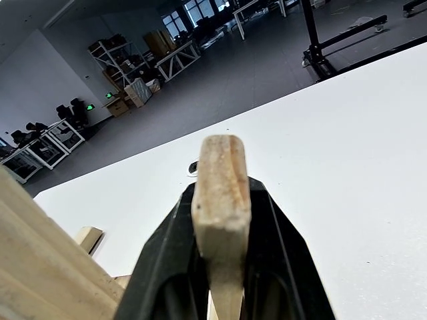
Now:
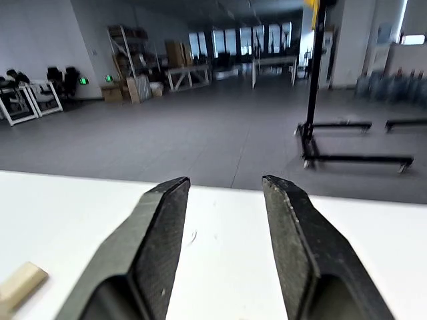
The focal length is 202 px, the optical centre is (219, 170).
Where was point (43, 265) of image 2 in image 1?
[97, 226]
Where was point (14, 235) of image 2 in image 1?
[70, 220]
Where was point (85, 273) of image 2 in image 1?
on the gripper
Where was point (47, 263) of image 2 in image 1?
[99, 224]
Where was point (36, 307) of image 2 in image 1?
[99, 254]
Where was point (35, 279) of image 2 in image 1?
[91, 235]
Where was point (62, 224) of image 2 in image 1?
[104, 198]
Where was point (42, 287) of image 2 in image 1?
[101, 240]
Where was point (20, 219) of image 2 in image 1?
[71, 209]
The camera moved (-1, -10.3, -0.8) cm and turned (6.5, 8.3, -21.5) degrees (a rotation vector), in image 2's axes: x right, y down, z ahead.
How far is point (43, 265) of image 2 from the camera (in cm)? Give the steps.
In image 1: (97, 226)
Lens distortion: small
With the camera's turn undone = (97, 226) rotated by (-6.5, -8.3, 21.5) degrees = (30, 197)
Parallax in y = 197 - 265 = -68 px
Pixels from centre = 197 - 170 = 27 px
Depth = (focal length * move down - pixels from centre * move ahead) / parallax = (202 * (-10.3) - 27 * (-0.8)) / (-68) = (-2080.6 - (-21.6)) / (-68) = -2059 / (-68) = 30.3 cm
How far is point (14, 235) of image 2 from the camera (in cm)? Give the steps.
In image 1: (70, 220)
Lens distortion: small
With the camera's turn undone = (70, 220) rotated by (-6.5, -8.3, 21.5) degrees = (1, 179)
Parallax in y = 179 - 235 = -56 px
Pixels from centre = 179 - 170 = 9 px
Depth = (focal length * move down - pixels from centre * move ahead) / parallax = (202 * (-10.3) - 9 * (-0.8)) / (-56) = (-2080.6 - (-7.2)) / (-56) = -2073.4 / (-56) = 37.0 cm
